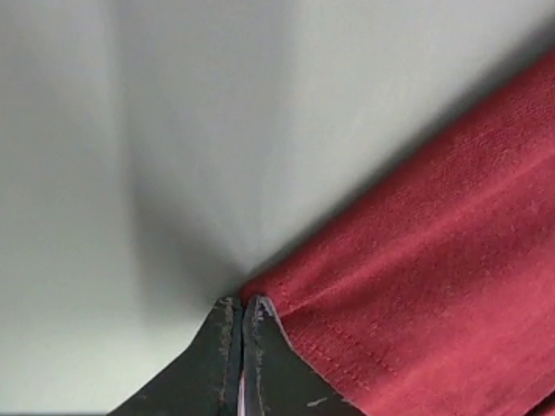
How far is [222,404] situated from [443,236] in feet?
0.271

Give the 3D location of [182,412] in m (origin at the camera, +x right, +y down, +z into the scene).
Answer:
(-0.013, 0.027, 0.078)

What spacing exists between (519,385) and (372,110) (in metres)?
0.108

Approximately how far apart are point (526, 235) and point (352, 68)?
62 mm

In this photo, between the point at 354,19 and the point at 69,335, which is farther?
the point at 69,335

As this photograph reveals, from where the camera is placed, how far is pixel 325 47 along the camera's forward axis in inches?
4.69

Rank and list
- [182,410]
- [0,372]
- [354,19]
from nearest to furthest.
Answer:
1. [182,410]
2. [354,19]
3. [0,372]

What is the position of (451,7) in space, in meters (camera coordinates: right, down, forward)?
(0.034, -0.039, 0.122)

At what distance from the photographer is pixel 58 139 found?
112 mm

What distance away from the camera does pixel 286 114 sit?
0.410 ft

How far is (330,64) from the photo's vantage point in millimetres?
121

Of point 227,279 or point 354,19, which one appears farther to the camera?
point 227,279

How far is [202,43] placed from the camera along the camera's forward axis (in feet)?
0.363

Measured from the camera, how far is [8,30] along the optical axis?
99mm

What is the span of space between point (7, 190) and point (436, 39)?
0.295ft

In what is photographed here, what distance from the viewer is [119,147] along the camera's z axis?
0.385 ft

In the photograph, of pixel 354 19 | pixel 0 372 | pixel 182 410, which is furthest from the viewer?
pixel 0 372

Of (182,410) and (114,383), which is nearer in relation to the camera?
(182,410)

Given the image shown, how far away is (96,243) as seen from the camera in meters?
0.128

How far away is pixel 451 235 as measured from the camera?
147mm

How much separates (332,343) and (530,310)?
0.178ft

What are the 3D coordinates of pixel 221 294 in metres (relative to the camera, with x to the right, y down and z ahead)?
(-0.014, 0.021, 0.148)
